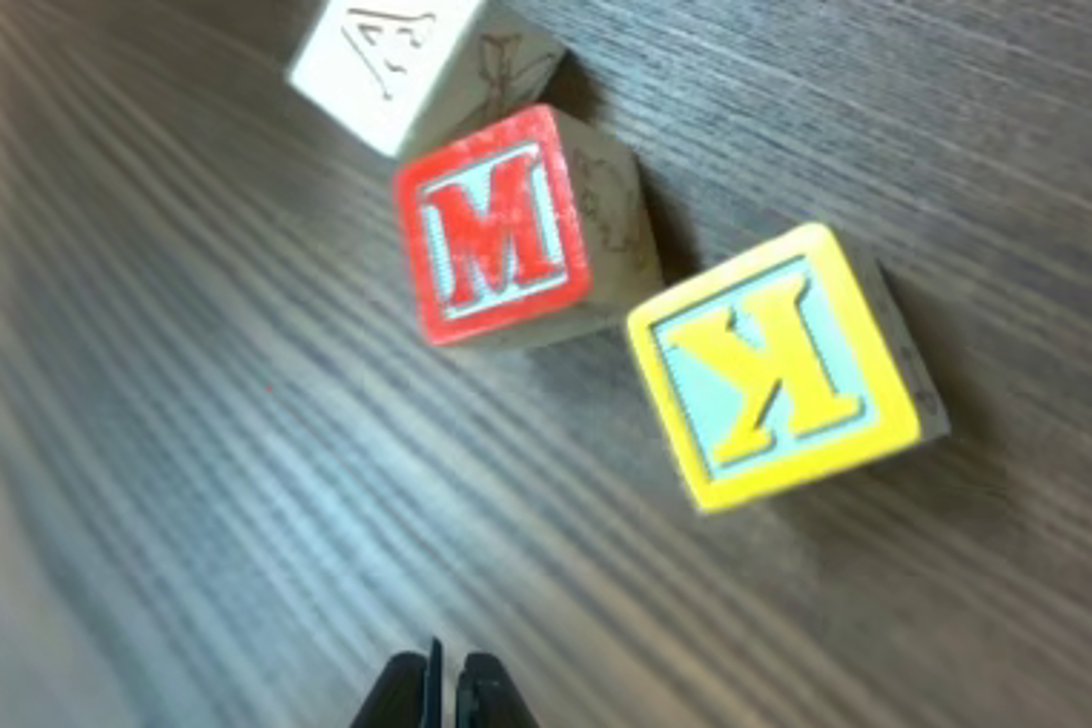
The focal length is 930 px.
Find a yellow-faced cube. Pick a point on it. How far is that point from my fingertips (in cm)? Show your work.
Where the fingertips would meet: at (444, 697), depth ≈ 9.5 cm
Yellow-faced cube: at (789, 388), depth ≈ 11.6 cm
Ahead = object depth − fingertip depth = 11.6 − 9.5 = 2.1 cm
Right of the fingertips ≈ 4.3 cm
Down from the fingertips ≈ -3.1 cm
Distance = √(ahead² + right² + down²) = √(2.1² + 4.3² + (-3.1)²) = 5.7 cm
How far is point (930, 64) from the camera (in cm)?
13.4
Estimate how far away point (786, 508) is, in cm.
14.5
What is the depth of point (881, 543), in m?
0.14
